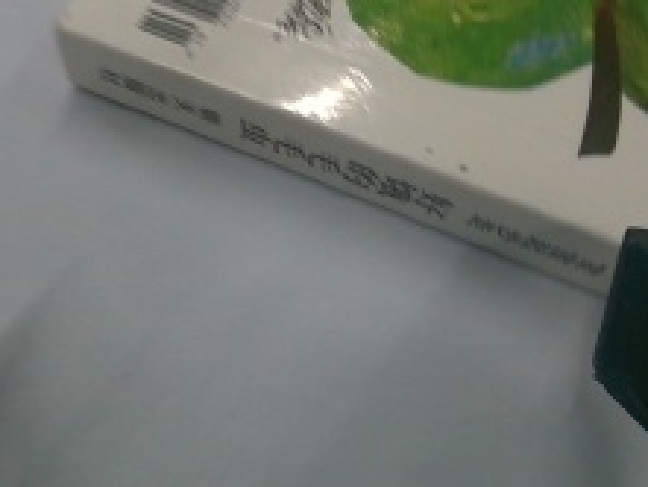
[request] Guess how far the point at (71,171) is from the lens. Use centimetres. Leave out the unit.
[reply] 11.4
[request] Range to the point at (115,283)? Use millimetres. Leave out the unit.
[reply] 108
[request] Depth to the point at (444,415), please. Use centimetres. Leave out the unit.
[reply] 10.8
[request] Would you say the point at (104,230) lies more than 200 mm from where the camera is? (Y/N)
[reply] N
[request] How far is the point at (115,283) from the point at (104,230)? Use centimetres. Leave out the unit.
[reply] 1.0
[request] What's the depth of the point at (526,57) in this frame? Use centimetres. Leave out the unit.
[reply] 12.0
